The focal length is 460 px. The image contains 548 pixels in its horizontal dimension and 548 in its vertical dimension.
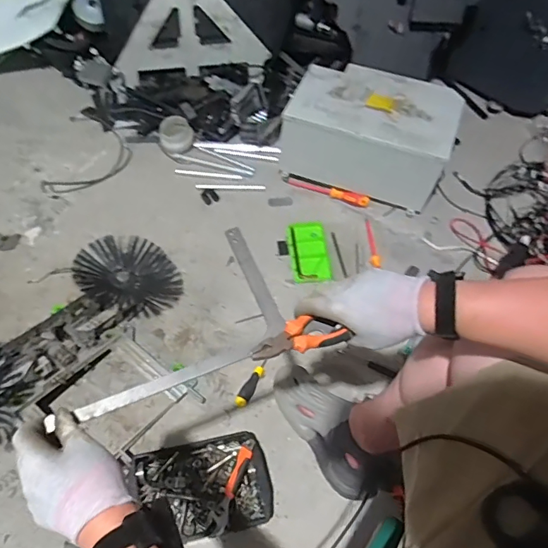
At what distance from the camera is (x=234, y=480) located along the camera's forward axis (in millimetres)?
822

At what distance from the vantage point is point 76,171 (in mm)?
1386

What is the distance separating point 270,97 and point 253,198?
1.435 feet

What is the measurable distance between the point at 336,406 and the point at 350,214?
0.65 m

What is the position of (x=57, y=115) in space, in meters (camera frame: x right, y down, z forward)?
(-0.731, -0.524, 1.548)

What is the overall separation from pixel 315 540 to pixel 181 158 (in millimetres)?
1130

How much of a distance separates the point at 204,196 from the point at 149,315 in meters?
0.43

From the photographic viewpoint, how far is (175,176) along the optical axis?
1.42 m

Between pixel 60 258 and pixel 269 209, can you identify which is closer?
pixel 60 258

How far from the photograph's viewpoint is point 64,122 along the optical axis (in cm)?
152.4

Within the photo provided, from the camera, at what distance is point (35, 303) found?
1.11m

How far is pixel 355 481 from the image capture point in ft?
2.63

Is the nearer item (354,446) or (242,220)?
(354,446)

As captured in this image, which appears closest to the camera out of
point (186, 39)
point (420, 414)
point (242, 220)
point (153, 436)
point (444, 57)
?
point (420, 414)

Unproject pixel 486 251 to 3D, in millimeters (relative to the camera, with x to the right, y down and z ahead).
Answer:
(566, -53, 1297)

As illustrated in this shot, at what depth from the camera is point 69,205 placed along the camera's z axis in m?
1.32

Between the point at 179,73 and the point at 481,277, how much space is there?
1.12 m

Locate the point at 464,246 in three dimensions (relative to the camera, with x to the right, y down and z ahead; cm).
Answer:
(51.3, -6.6, 130.9)

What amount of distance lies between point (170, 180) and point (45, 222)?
382 millimetres

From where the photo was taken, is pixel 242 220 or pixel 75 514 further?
pixel 242 220

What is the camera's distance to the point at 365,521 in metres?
0.86

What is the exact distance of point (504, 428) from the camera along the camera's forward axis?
0.49m

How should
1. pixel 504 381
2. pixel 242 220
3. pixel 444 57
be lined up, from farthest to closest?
pixel 444 57 > pixel 242 220 > pixel 504 381
